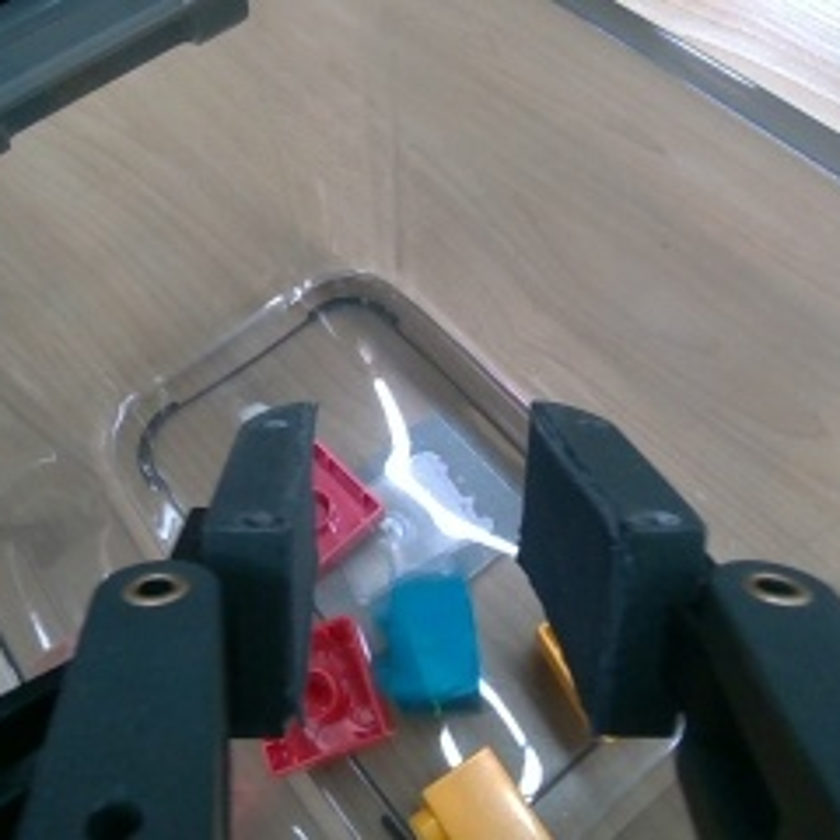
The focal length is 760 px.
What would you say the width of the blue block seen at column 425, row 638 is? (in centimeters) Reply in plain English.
Edge to edge, the blue block seen at column 425, row 638 spans 2.7 cm.
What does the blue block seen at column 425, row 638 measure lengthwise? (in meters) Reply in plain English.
Lengthwise, the blue block seen at column 425, row 638 comes in at around 0.037 m.
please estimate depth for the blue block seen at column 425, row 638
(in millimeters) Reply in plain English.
The z-distance from the camera to the blue block seen at column 425, row 638 is 211 mm.
